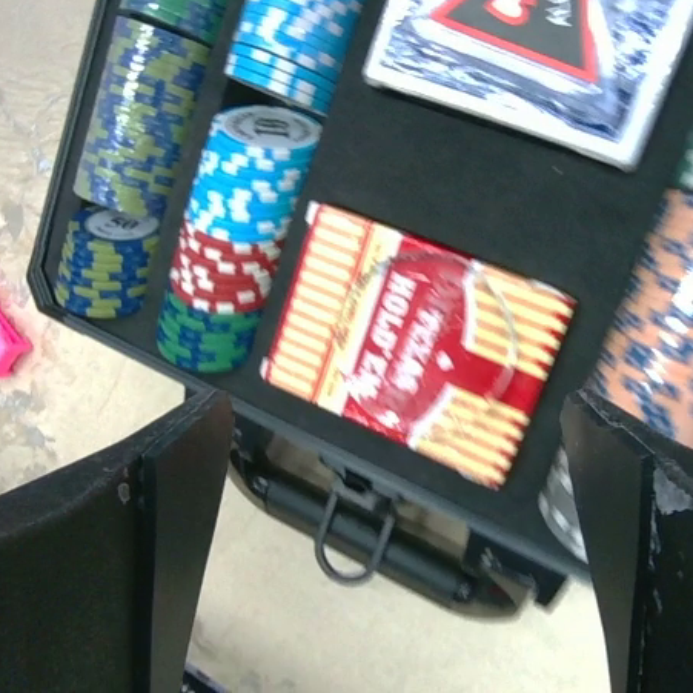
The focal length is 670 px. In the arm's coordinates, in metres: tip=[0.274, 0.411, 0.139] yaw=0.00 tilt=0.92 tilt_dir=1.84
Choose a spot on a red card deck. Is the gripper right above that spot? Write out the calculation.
Red card deck: pixel (417, 344)
Spot straight below the gripper: (465, 378)
Error right in the image ≈ -0.016 m
Error up in the image ≈ 0.011 m
Image right, in the arm's axes = (cos(yaw), sin(yaw)) = (cos(0.00), sin(0.00)) = (1.000, 0.000)
Image up, in the arm's axes = (-sin(yaw), cos(yaw)) = (0.000, 1.000)
Move = error right × image right + error up × image up = -0.016 × (1.000, 0.000) + 0.011 × (0.000, 1.000) = (-0.016, 0.011) m
Target = tip + move = (0.274, 0.411) + (-0.016, 0.011) = (0.258, 0.422) m
Distance to move = √((-0.016)² + 0.011²) = 0.019 m
Lined up (within 0.02 m)? 0.019 < 0.02, so yes
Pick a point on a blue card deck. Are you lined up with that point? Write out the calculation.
Blue card deck: pixel (540, 33)
Spot straight below the gripper: (465, 378)
Error right in the image ≈ 0.024 m
Error up in the image ≈ 0.104 m
Image right, in the arm's axes = (cos(yaw), sin(yaw)) = (cos(0.00), sin(0.00)) = (1.000, 0.000)
Image up, in the arm's axes = (-sin(yaw), cos(yaw)) = (0.000, 1.000)
Move = error right × image right + error up × image up = 0.024 × (1.000, 0.000) + 0.104 × (0.000, 1.000) = (0.024, 0.104) m
Target = tip + move = (0.274, 0.411) + (0.024, 0.104) = (0.298, 0.515) m
Distance to move = √(0.024² + 0.104²) = 0.107 m
Lined up (within 0.02 m)? 0.107 ≥ 0.02, so no
